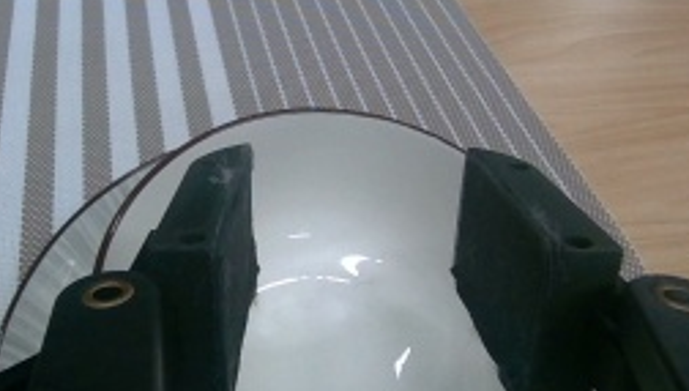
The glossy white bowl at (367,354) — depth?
Around 0.196m.
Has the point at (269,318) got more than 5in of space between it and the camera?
Yes.
